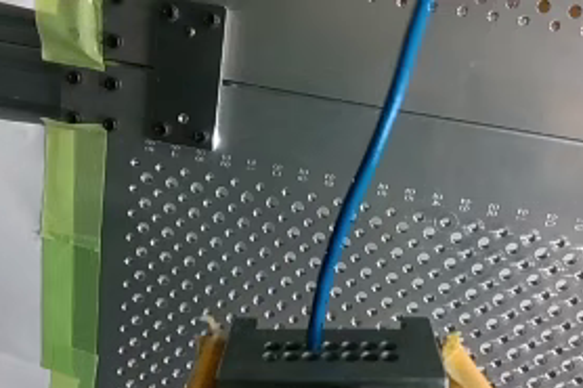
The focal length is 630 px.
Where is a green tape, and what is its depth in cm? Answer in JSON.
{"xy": [80, 42], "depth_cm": 46.4}
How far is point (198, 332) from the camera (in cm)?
52.0
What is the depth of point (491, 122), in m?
0.434
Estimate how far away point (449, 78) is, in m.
0.431
